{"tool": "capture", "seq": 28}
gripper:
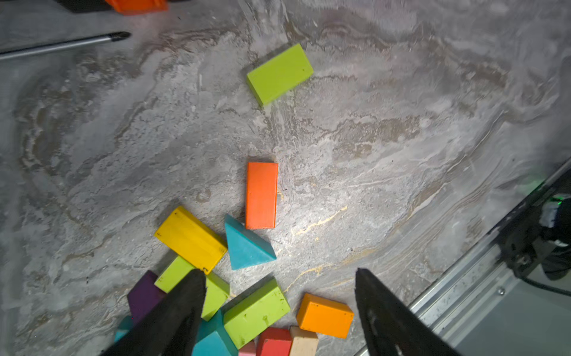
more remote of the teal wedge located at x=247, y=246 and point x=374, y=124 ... point x=374, y=124
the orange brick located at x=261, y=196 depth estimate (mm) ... 187
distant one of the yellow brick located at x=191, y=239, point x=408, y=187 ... point x=408, y=187
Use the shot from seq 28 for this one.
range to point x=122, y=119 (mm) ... 174
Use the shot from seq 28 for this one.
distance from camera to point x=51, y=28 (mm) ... 160
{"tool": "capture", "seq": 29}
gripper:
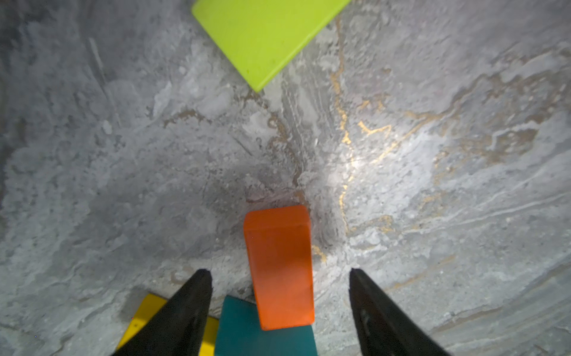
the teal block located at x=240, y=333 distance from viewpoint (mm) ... 101
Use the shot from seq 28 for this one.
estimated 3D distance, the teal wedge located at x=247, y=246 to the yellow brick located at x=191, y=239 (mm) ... 52
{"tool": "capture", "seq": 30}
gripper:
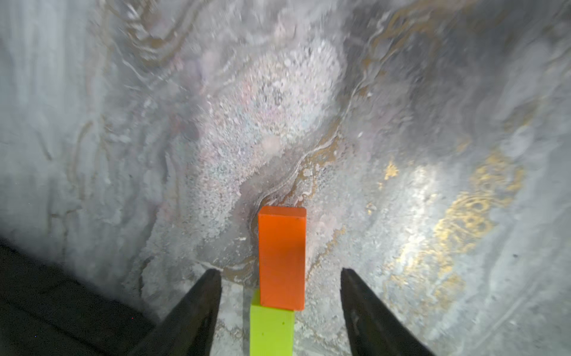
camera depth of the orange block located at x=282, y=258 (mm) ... 124
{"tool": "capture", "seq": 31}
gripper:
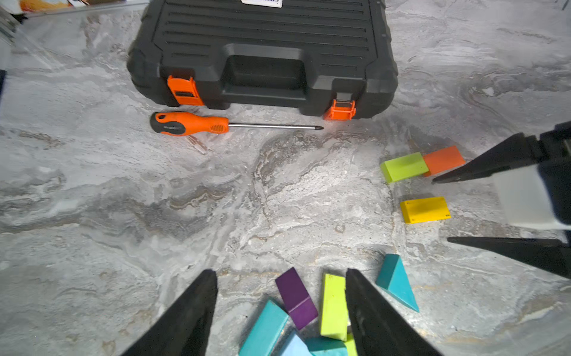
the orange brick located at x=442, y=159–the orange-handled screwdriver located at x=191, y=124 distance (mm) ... 378
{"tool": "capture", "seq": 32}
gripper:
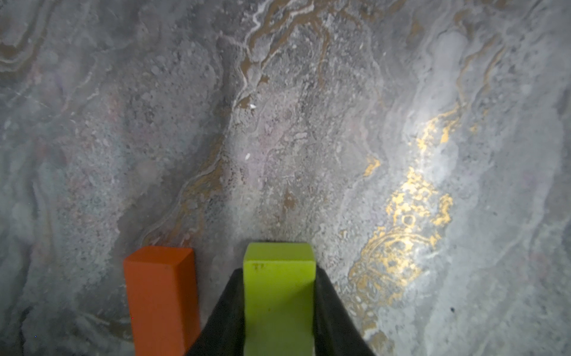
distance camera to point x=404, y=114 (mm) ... 79
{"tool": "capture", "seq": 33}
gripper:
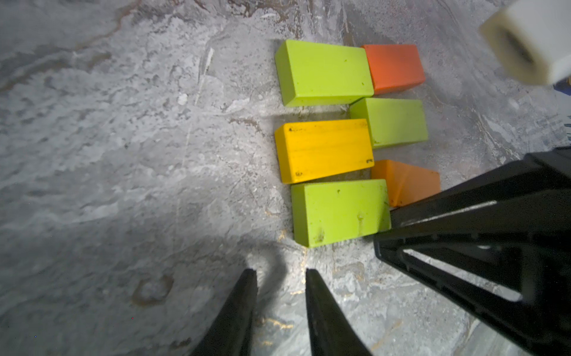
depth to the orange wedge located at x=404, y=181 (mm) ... 124
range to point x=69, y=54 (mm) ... 76
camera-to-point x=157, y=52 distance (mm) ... 89
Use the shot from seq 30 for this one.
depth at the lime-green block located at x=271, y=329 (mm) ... 136
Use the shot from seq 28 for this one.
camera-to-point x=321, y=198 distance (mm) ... 218
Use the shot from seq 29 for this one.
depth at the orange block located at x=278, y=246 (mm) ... 85
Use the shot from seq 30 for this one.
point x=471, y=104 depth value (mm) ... 108
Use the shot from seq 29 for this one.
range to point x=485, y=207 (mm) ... 105
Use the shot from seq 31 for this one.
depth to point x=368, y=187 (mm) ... 297
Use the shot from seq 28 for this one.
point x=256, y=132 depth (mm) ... 199
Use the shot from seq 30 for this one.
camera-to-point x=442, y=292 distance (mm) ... 127
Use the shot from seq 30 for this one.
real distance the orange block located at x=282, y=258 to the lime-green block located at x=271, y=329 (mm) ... 53
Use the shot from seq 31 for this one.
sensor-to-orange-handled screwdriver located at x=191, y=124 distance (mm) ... 292
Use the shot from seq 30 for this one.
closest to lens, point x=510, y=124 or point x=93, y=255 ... point x=510, y=124
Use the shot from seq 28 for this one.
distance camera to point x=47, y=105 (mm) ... 163
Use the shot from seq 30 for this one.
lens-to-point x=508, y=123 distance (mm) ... 107
